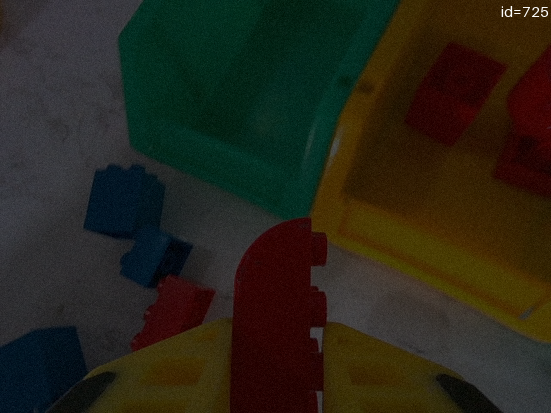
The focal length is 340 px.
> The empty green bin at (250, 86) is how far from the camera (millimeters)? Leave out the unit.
240
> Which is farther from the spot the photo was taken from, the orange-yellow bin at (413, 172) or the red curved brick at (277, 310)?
orange-yellow bin
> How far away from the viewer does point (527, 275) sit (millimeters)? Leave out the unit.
141
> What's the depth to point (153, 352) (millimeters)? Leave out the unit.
72
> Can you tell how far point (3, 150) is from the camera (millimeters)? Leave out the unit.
263
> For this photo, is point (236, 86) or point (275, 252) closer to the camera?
point (275, 252)
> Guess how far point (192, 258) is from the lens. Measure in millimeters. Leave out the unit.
215
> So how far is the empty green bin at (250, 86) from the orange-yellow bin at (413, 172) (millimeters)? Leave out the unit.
126
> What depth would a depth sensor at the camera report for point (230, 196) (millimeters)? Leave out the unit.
223
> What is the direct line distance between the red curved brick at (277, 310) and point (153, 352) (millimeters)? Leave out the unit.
29
